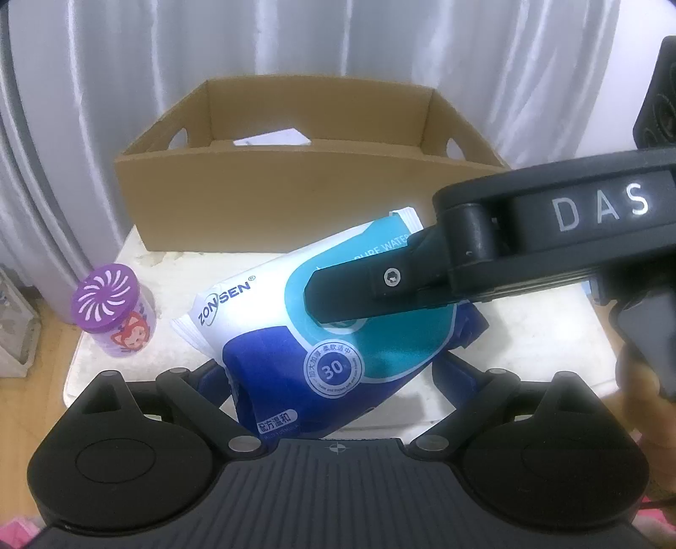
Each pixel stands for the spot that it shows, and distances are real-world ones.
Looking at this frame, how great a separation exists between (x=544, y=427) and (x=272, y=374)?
0.09m

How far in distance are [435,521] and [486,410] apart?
41 millimetres

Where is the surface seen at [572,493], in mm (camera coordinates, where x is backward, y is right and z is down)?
(-39, 44, 39)

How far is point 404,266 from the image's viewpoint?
0.09 metres

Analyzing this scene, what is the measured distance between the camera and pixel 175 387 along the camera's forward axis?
84 mm

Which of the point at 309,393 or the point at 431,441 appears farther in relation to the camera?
the point at 309,393

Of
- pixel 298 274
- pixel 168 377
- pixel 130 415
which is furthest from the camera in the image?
pixel 298 274

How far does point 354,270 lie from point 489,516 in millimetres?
80

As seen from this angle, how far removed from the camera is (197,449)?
0.06 metres

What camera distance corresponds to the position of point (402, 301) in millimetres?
91

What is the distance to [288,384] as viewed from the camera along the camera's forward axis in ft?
0.38

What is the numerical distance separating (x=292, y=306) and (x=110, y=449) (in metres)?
0.08

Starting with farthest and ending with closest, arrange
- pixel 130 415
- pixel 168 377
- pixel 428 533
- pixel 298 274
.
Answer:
1. pixel 298 274
2. pixel 168 377
3. pixel 130 415
4. pixel 428 533

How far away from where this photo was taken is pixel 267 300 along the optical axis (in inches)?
4.77

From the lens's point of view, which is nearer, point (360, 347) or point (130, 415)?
point (130, 415)

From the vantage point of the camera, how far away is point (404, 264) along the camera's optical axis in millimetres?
87

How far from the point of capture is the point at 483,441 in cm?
6.0

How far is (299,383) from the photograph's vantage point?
0.386ft

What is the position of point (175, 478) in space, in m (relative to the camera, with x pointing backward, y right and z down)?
(-0.047, -0.032, 0.037)

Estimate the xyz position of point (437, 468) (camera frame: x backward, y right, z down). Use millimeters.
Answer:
(-55, 20, 37)

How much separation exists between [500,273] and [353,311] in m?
0.05

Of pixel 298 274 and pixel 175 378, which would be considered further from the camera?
pixel 298 274
